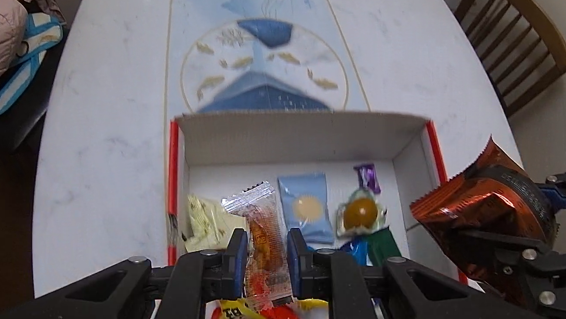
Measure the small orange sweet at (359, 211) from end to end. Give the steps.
Real span: about 3.4 cm
Endpoints: (359, 198), (361, 226)
Span in pixels = sqrt((361 - 359)^2 + (226 - 198)^2) = 28 px
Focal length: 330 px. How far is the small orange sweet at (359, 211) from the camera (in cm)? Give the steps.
Distance from the camera = focal length * real span / span in pixels = 330 * 3.4 / 28 = 40.1 cm
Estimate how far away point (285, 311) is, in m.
0.29
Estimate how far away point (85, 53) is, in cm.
46.1
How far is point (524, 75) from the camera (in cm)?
85.1
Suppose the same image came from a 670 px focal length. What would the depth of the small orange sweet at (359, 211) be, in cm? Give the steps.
Distance from the camera = focal length * real span / span in pixels = 670 * 3.4 / 28 = 81.4 cm
